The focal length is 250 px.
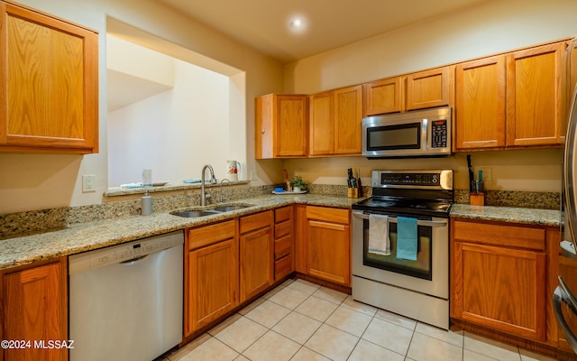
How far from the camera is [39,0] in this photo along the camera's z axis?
1.58 metres

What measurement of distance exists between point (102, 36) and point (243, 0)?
1.15 metres

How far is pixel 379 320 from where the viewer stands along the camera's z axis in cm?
208

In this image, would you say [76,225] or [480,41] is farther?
[480,41]

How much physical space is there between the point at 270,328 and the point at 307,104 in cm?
240

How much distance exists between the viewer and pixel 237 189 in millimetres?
2924

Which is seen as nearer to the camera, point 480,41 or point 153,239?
point 153,239

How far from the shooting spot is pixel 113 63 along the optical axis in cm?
354

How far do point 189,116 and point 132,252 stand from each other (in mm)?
3042

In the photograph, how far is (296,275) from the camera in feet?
9.46

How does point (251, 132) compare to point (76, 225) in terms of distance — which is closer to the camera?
point (76, 225)

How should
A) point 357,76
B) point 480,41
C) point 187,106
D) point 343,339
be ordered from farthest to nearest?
point 187,106 > point 357,76 > point 480,41 > point 343,339

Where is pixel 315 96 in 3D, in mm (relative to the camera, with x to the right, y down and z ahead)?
(318, -1007, 3020)

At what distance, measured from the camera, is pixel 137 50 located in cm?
382

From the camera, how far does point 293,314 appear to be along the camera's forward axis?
7.13ft

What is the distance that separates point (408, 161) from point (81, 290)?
2.81 metres

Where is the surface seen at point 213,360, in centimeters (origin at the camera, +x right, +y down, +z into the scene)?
(-50, 118, 166)

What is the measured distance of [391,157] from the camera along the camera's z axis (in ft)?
8.84

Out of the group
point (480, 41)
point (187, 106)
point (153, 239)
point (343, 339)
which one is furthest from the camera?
point (187, 106)

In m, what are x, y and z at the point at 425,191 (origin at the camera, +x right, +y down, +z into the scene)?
(1.37, 0.11, 2.53)

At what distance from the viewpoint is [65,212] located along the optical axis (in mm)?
1697

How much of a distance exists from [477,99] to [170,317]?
2865mm

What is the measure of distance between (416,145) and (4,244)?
9.46 ft
